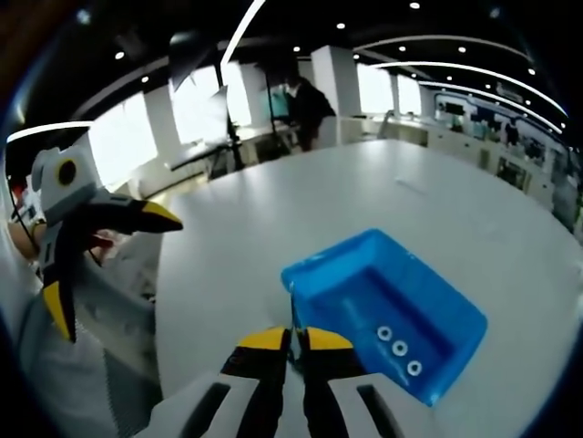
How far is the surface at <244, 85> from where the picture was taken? around 293.6 cm
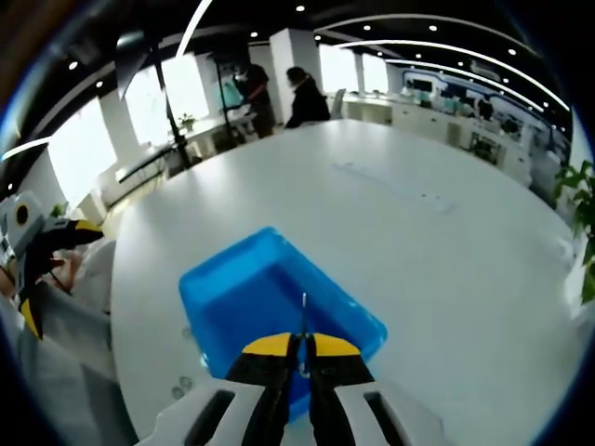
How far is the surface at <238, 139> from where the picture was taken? around 201.6 cm
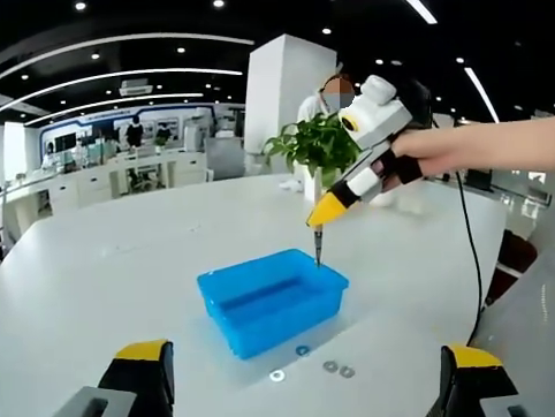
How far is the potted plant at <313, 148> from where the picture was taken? around 74.5 cm
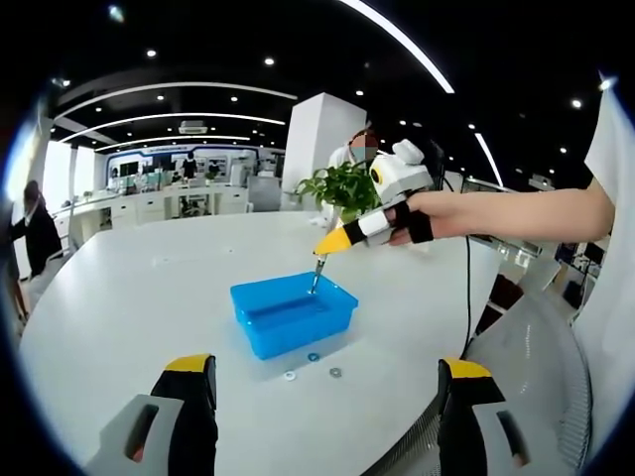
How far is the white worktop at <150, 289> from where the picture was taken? around 32.2 cm
